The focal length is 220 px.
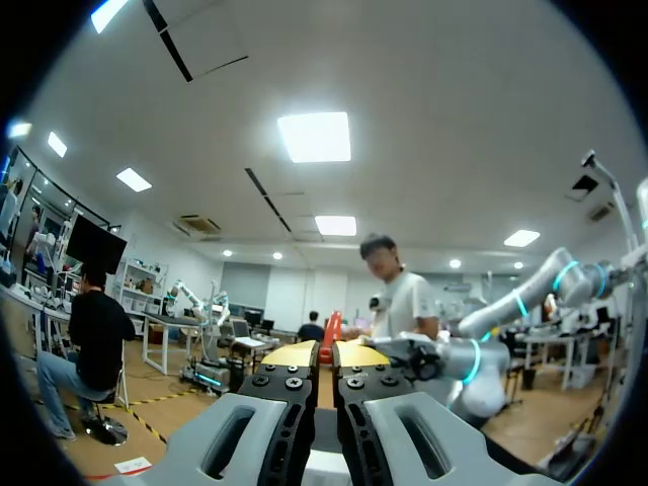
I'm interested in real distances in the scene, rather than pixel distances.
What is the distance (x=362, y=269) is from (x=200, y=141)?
4.312 m

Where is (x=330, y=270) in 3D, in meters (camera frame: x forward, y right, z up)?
(5.141, 0.043, -0.493)

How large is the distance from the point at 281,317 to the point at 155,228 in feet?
12.279

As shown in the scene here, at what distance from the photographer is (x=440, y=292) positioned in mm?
4679

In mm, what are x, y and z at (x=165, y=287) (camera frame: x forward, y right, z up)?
(3833, -3743, -843)

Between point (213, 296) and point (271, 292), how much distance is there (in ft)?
7.816

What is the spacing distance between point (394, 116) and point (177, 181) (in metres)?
2.840

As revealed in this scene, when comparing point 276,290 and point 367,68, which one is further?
point 276,290

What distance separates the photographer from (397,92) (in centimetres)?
122.7

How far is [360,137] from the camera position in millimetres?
1733

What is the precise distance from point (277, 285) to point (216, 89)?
178.49 inches

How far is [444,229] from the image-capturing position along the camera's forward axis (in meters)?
3.207

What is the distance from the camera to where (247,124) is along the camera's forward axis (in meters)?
1.602

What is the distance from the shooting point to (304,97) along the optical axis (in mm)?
1359

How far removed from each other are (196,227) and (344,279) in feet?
11.597

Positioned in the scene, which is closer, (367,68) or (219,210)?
(367,68)

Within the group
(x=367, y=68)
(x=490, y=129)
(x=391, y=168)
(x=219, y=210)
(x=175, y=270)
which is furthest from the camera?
(x=175, y=270)

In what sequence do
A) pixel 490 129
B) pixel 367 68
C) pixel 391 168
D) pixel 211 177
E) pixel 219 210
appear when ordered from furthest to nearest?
pixel 219 210, pixel 211 177, pixel 391 168, pixel 490 129, pixel 367 68

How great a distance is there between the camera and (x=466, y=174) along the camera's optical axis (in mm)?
1941

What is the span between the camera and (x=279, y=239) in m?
4.180

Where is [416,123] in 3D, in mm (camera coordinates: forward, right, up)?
(1477, 743, 1079)

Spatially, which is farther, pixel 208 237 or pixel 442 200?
pixel 208 237

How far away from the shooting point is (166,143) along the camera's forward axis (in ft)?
5.496
